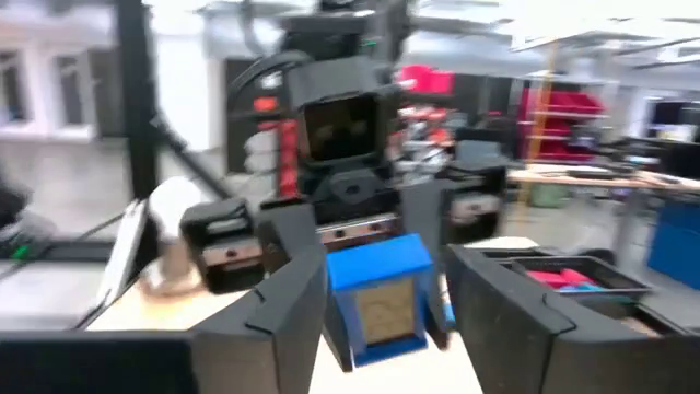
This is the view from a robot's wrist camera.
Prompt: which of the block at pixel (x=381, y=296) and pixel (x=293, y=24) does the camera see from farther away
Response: Pixel (x=293, y=24)

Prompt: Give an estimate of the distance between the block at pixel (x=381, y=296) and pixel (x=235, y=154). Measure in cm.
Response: 405cm

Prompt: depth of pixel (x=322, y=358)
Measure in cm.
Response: 39cm

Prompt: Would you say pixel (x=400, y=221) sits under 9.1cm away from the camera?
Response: No

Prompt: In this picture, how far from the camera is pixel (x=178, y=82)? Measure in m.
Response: 4.15m

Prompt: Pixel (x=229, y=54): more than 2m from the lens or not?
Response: Yes

